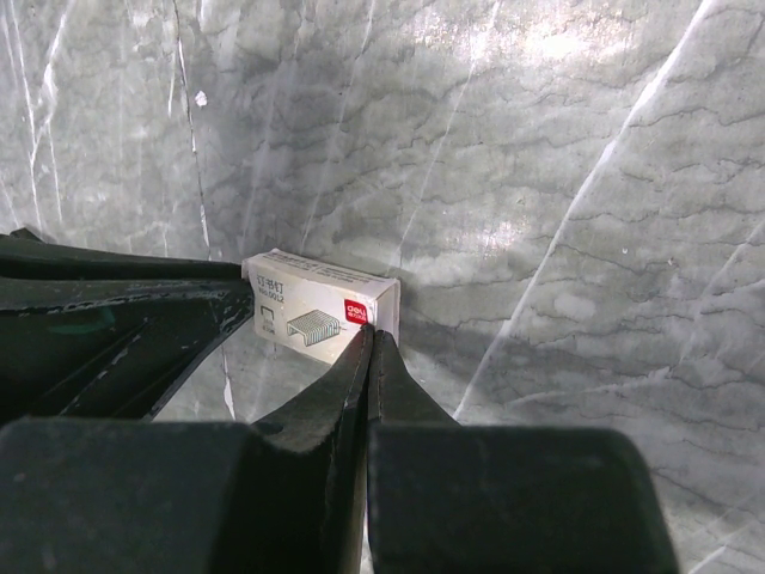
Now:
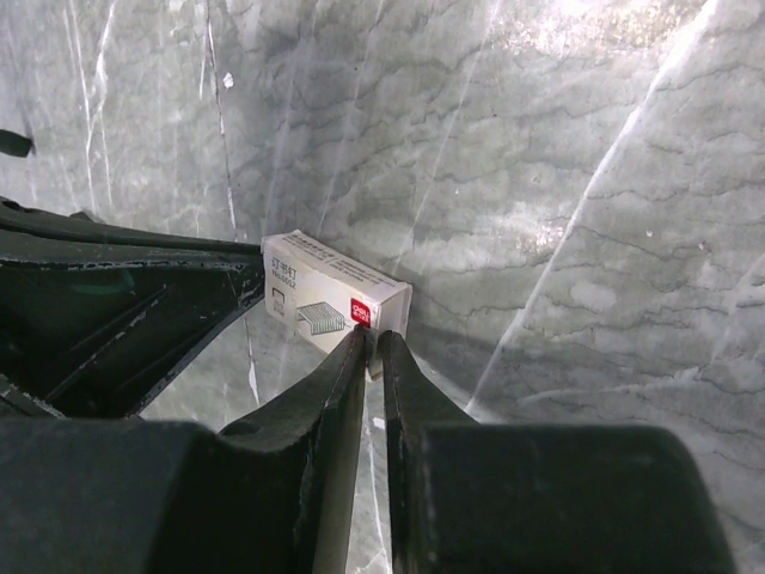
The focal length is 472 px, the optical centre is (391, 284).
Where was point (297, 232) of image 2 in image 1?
[276, 250]
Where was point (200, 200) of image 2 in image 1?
[168, 217]
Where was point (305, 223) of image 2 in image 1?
[286, 240]
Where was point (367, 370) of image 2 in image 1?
hidden
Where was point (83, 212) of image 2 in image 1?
[26, 228]
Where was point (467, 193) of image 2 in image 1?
[455, 213]
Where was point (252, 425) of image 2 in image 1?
on the gripper
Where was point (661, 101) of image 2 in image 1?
[633, 135]
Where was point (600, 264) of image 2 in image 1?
[581, 278]
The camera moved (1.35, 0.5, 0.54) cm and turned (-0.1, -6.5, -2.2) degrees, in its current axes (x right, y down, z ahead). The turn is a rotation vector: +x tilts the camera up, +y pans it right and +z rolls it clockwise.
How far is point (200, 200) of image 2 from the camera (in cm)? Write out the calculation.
In image 1: (168, 217)
Lens distortion: small
Without the rotation = (168, 217) rotated by (0.1, 6.5, 2.2) degrees = (233, 212)
Parallax in x = 233 − 200 = 33 px
Pixels from centre = 233 − 391 = -158 px
Depth = (focal length × move right − pixels from centre × move ahead) ÷ parallax = (472 × 1.35 − (-158) × 0.54) ÷ 33 = (637.2 − (-85.32)) ÷ 33 = 722.52 ÷ 33 = 21.9 cm
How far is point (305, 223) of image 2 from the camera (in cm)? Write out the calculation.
In image 1: (286, 240)
Lens distortion: small
Without the rotation = (286, 240) rotated by (0.1, 6.5, 2.2) degrees = (343, 237)
Parallax in x = 343 − 305 = 38 px
Pixels from centre = 343 − 391 = -48 px
Depth = (focal length × move right − pixels from centre × move ahead) ÷ parallax = (472 × 1.35 − (-48) × 0.54) ÷ 38 = (637.2 − (-25.92)) ÷ 38 = 663.12 ÷ 38 = 17.5 cm
